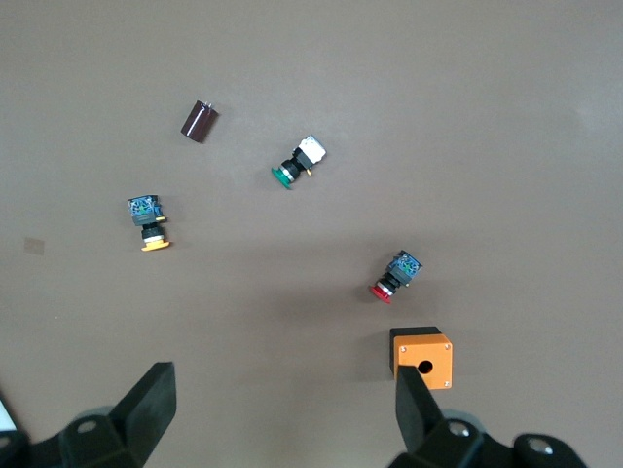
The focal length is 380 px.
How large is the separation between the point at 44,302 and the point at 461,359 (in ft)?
2.189

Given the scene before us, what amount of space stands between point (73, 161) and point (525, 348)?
2.476ft

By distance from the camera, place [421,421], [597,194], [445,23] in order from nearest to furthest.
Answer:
[421,421] < [445,23] < [597,194]

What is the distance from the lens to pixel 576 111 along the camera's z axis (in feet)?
1.788

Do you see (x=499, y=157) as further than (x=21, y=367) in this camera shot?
No

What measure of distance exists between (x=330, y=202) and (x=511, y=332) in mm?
358

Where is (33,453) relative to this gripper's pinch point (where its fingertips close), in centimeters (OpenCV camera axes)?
(-6.5, 0.0, -6.2)

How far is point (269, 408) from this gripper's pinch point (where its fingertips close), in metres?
0.507

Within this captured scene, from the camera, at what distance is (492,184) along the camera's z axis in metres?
0.561

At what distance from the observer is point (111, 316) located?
58.8 cm

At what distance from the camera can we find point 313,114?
54.2cm

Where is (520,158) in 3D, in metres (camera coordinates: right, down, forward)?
(0.306, -0.114, 0.555)

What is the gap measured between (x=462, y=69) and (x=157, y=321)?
1.946ft

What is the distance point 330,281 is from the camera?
582mm

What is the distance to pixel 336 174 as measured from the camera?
55.6 centimetres

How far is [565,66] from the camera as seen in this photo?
535 millimetres

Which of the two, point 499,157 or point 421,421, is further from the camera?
point 499,157

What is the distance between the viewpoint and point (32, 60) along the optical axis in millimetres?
527

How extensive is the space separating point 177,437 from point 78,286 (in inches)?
11.61

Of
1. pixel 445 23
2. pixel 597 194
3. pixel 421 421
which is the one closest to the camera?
pixel 421 421

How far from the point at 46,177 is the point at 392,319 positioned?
56.6 cm

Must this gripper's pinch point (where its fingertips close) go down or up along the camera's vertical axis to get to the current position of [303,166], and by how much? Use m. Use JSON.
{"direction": "up", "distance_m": 0.157}

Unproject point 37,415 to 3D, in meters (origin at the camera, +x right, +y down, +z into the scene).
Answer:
(-0.453, 0.295, 0.612)

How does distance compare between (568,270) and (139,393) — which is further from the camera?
(568,270)

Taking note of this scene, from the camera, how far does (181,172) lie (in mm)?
554

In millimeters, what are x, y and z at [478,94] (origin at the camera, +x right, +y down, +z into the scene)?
(237, -204, 540)

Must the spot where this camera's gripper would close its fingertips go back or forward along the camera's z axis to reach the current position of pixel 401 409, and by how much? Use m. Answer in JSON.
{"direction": "back", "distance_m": 0.028}
